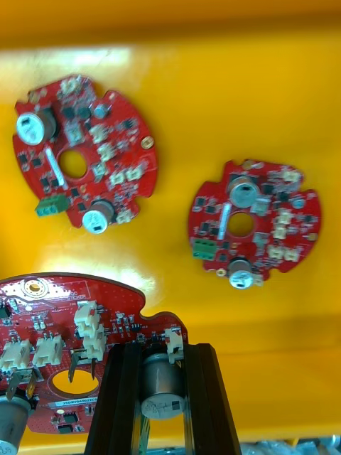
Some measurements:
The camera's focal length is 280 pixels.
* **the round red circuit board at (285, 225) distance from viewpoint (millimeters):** 189
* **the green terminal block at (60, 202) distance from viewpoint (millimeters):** 180
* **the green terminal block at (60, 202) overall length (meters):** 0.021
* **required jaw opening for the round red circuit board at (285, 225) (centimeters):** 9.4
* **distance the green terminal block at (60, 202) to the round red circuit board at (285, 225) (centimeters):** 15.1
